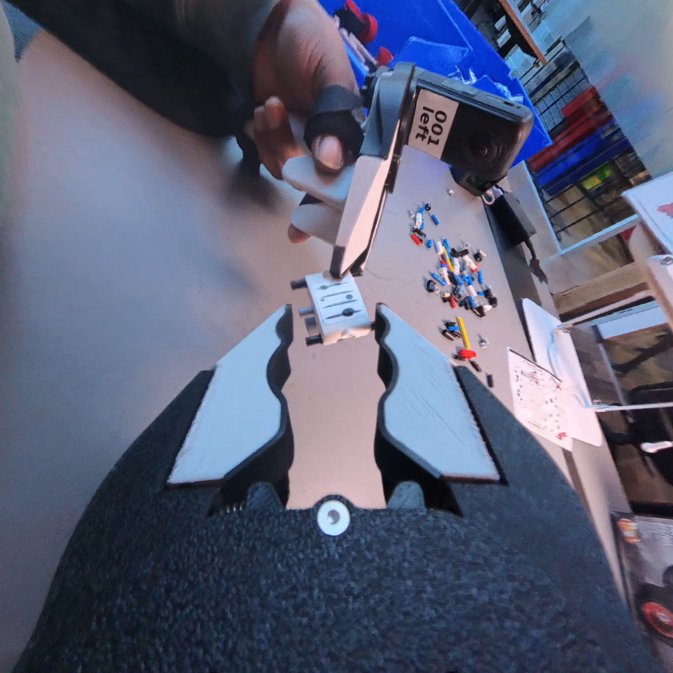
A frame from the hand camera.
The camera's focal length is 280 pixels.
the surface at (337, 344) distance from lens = 23 centimetres
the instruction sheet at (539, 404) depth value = 38 centimetres
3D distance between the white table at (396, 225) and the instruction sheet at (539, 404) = 30 centimetres
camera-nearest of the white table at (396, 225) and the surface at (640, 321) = the white table at (396, 225)
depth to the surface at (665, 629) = 31 centimetres
